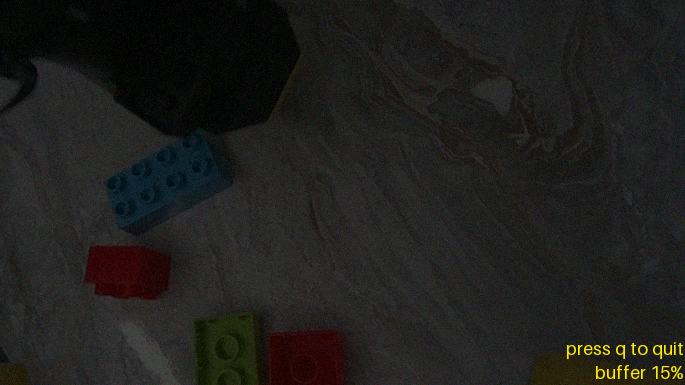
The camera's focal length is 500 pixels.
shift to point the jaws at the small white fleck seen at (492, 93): 0.11 metres to the right / 0.01 metres up
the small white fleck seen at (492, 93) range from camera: 0.26 metres
